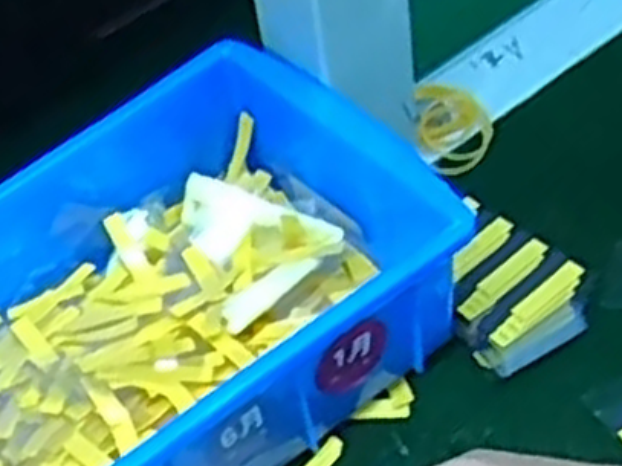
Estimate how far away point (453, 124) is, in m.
0.455
